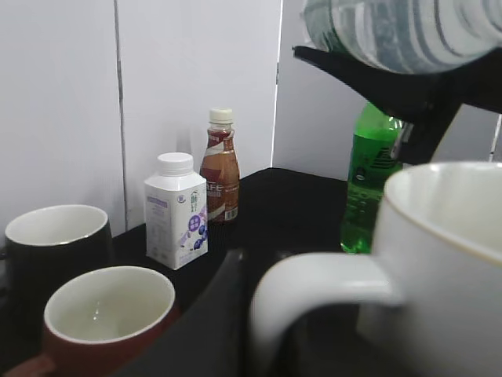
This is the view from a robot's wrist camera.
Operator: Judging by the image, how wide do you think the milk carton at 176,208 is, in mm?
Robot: Around 74 millimetres, I'd say.
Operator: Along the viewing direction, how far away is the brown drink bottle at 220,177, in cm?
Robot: The camera is 56.7 centimetres from the brown drink bottle at 220,177.
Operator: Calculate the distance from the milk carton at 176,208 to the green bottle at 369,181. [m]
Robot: About 0.224 metres apart.
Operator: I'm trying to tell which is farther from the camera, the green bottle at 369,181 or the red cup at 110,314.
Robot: The green bottle.
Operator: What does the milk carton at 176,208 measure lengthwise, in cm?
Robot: close to 14.0 centimetres
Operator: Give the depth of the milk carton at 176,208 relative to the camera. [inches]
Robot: I'd say 17.4 inches.
